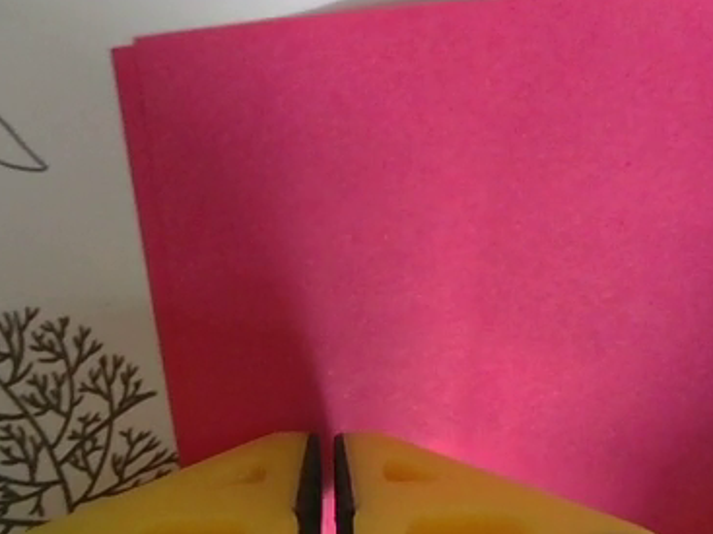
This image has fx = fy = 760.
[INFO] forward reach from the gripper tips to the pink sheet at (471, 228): 1.4cm
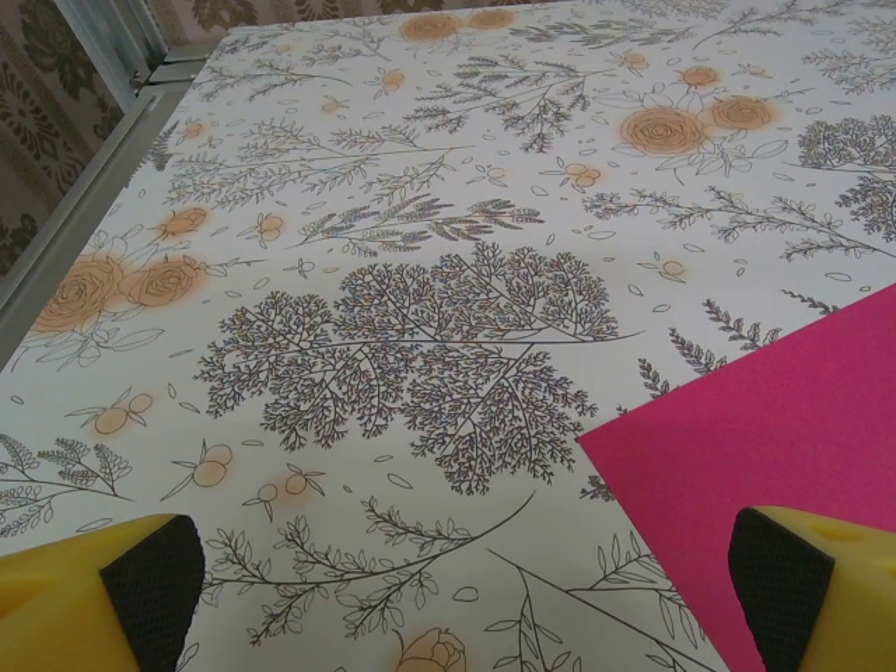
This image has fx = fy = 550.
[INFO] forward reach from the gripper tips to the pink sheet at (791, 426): 7.0cm
